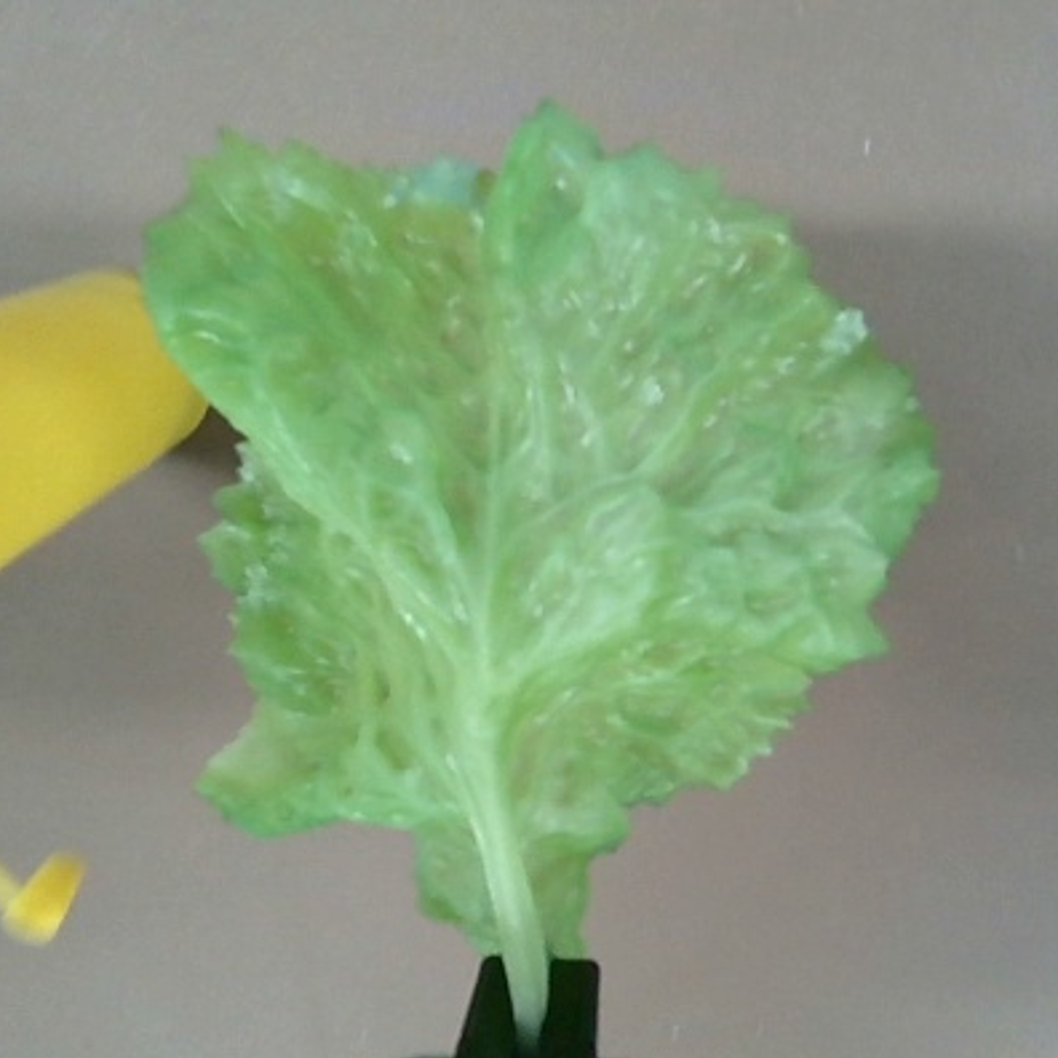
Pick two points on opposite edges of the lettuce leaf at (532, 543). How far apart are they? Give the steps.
True size ≈ 12.1 cm
Opposite edges: (179, 212), (756, 752)
Apparent size = √((756 - 179)² + (752 - 212)²) = 790 px
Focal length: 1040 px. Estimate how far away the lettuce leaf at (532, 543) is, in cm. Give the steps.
Depth = focal length · true size / apparent size = 1040 · 12.1 / 790 = 15.9 cm
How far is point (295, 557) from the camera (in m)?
0.155
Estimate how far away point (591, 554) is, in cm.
15.3
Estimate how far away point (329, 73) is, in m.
0.245
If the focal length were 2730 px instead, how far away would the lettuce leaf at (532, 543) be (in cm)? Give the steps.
Depth = focal length · true size / apparent size = 2730 · 12.1 / 790 = 41.8 cm
